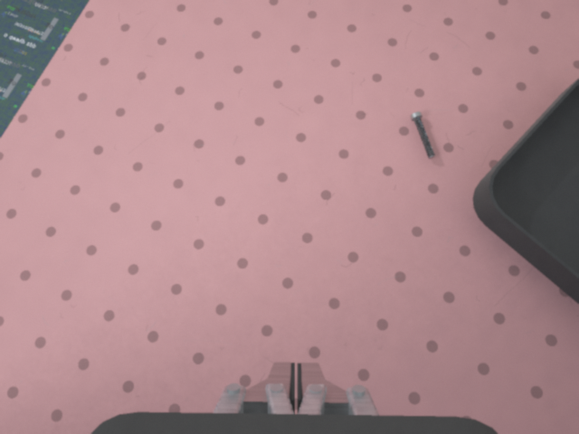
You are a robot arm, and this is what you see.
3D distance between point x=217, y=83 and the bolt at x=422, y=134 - 18.1 cm.
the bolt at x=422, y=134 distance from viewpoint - 34.1 cm.
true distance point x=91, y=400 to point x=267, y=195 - 20.1 cm.
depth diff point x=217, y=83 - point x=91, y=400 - 6.2 cm.
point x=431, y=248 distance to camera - 32.5 cm.
